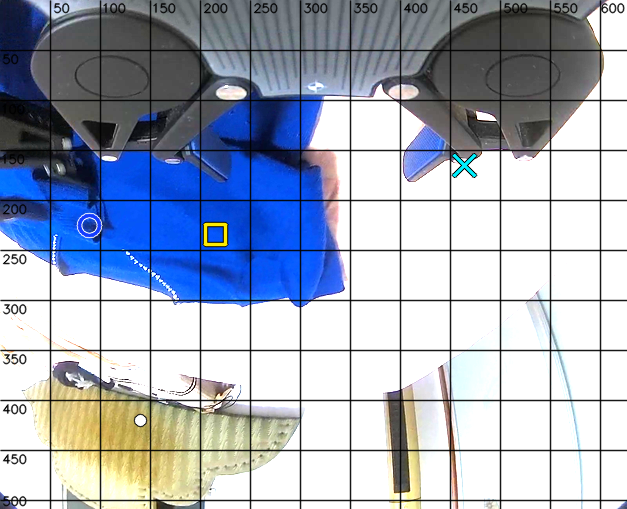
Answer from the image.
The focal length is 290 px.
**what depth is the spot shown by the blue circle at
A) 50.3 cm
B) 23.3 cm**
B

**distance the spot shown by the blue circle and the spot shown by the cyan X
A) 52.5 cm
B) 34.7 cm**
B

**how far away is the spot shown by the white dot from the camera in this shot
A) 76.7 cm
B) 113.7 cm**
B

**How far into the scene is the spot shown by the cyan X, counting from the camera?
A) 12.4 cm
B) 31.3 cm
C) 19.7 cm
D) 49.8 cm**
C

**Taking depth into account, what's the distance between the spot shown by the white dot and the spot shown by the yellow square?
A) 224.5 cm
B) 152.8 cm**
B

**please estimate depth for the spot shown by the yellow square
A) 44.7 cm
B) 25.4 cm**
B

